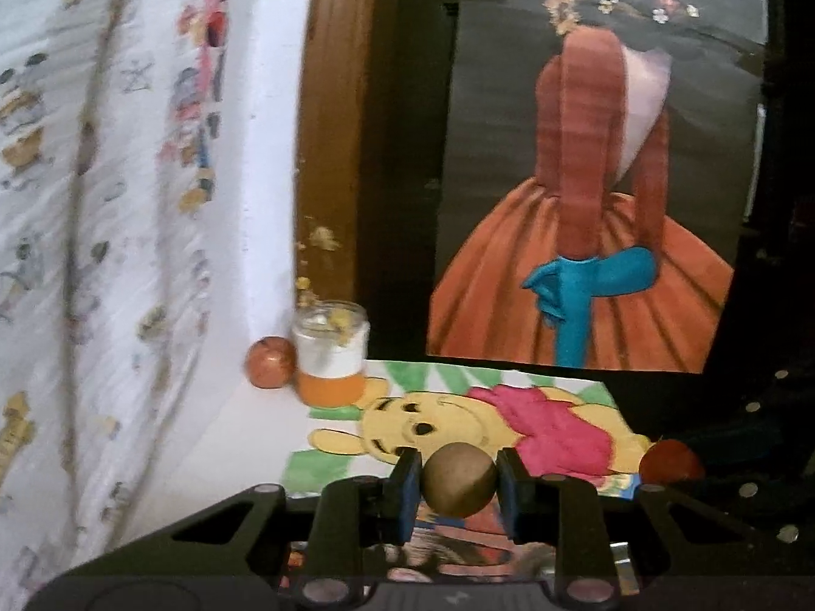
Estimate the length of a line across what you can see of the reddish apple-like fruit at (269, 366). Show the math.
Actual size ~ 6.3 cm
Edge pixels: (269, 336), (269, 389)
Size in pixels = 389 - 336 = 53 px
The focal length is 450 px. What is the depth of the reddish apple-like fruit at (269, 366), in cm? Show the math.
Depth = focal length * actual size / size in pixels = 450 * 6.3 / 53 = 53.5 cm
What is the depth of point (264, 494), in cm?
9.4
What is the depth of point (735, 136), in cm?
66.4
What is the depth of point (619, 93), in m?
0.638
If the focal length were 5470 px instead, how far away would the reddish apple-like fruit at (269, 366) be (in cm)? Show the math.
Depth = focal length * actual size / size in pixels = 5470 * 6.3 / 53 = 650.2 cm
